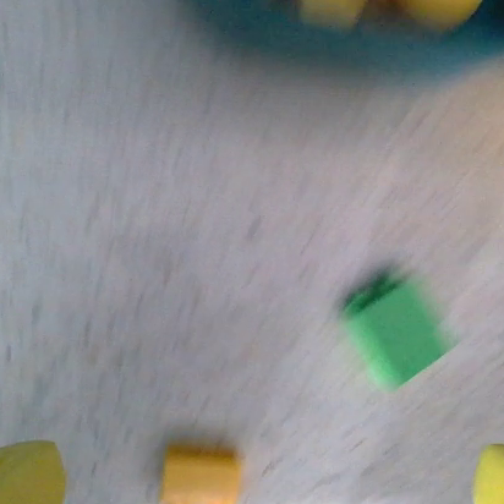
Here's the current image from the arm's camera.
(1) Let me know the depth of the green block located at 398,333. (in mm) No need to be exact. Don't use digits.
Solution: Two hundred two millimetres.
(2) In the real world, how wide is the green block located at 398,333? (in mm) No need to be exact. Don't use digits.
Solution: Thirty-five millimetres.
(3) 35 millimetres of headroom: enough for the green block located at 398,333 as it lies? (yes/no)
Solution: Yes.
